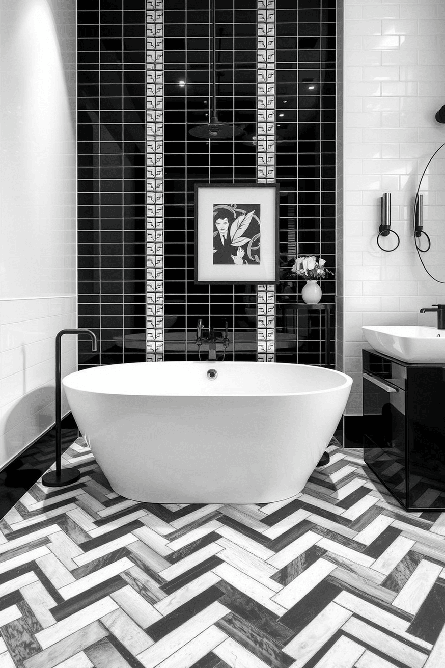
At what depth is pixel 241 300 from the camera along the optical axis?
3.41 metres

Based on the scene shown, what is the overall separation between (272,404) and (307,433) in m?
0.26

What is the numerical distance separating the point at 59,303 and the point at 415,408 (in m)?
2.26

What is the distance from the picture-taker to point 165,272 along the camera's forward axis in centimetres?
341

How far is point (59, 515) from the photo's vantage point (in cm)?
218

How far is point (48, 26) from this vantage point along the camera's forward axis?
2741mm

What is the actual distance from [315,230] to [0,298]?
222 cm

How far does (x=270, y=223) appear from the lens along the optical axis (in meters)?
3.37

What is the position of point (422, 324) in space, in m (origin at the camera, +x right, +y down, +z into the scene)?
(1.40, -0.07, 3.24)

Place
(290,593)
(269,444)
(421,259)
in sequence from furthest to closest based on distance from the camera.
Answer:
(421,259), (269,444), (290,593)

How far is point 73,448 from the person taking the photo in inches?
124

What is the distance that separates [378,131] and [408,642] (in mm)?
2961

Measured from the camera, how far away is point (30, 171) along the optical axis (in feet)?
8.29

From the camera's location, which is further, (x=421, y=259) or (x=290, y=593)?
(x=421, y=259)

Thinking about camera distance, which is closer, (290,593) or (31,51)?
(290,593)

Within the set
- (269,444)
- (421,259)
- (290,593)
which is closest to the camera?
(290,593)

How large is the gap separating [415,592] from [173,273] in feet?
8.05

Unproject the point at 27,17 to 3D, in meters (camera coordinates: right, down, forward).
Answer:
(-1.06, -1.71, 2.42)

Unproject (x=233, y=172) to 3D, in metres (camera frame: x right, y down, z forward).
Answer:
(0.08, -1.19, 3.37)

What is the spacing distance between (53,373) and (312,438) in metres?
1.73

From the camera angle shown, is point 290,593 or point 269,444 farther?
point 269,444

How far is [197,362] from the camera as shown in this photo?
10.5 ft

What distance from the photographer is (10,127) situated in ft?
7.40
